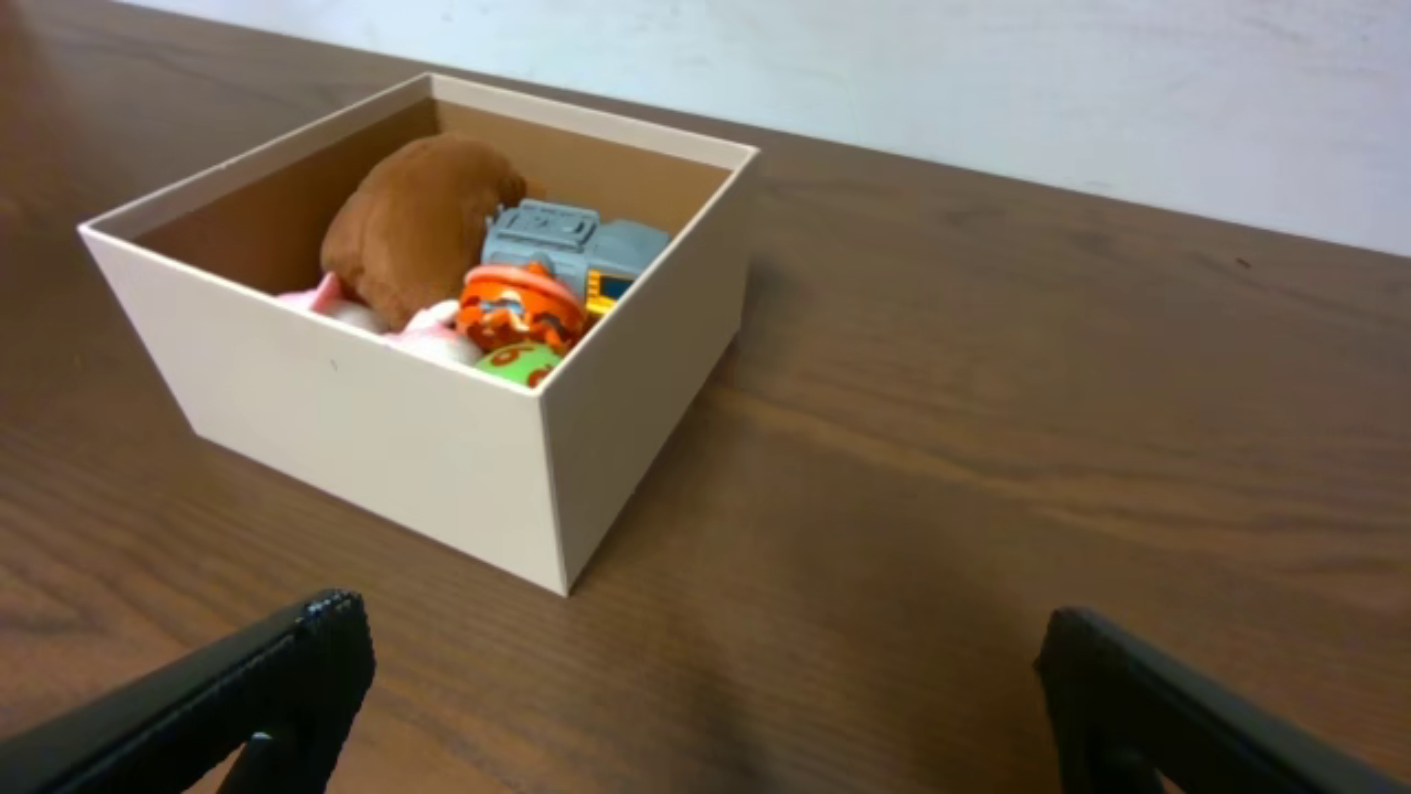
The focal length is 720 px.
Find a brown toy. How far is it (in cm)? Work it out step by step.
Pixel: (404, 239)
Opposite edges: (362, 298), (483, 147)
Span in the image = sqrt((483 - 362)^2 + (298 - 147)^2) = 193 px
Actual span: about 8.9 cm
Distance from the camera = focal length * actual span / span in the image = 720 * 8.9 / 193 = 33.2 cm
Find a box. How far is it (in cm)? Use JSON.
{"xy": [497, 464], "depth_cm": 22.4}
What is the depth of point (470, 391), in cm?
20.5
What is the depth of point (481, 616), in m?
0.257
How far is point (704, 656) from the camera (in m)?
0.251
